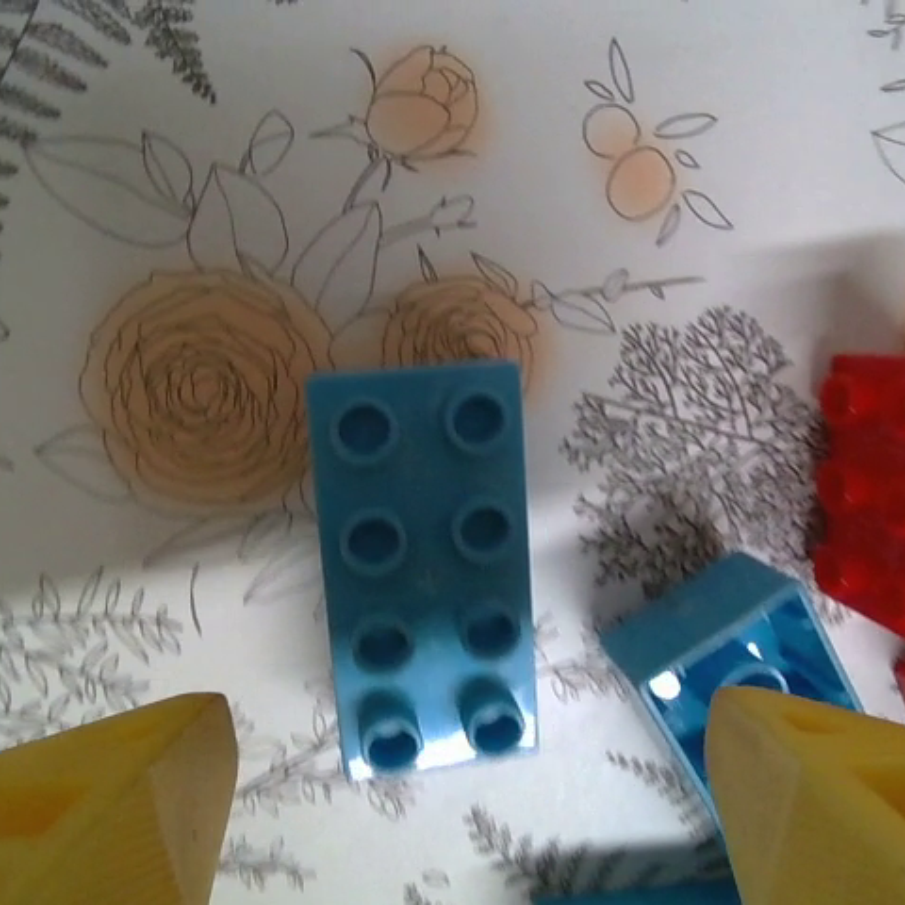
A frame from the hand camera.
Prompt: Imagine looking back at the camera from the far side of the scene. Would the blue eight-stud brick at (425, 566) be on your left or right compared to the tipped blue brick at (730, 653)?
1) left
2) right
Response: 2

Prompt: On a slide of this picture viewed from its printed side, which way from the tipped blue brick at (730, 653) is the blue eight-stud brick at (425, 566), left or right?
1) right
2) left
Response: 2

